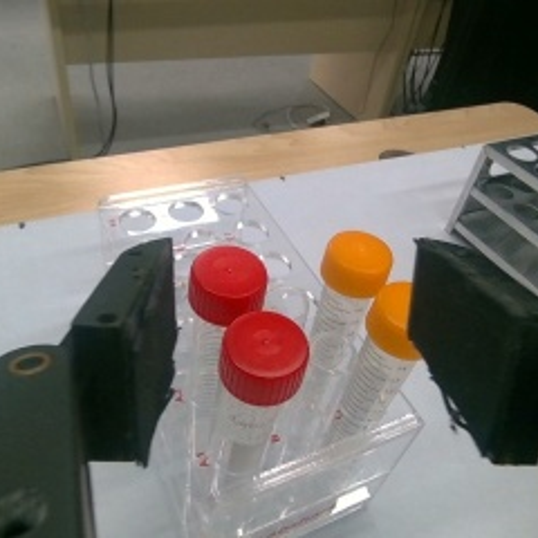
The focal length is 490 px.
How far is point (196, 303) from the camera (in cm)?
13.0
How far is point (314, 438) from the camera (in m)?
0.158
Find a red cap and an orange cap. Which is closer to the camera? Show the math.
Red cap: pixel (265, 353), depth ≈ 11.2 cm
Orange cap: pixel (357, 256), depth ≈ 14.8 cm
Comparison: 11.2 < 14.8
Closer: red cap
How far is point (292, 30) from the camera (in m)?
1.516
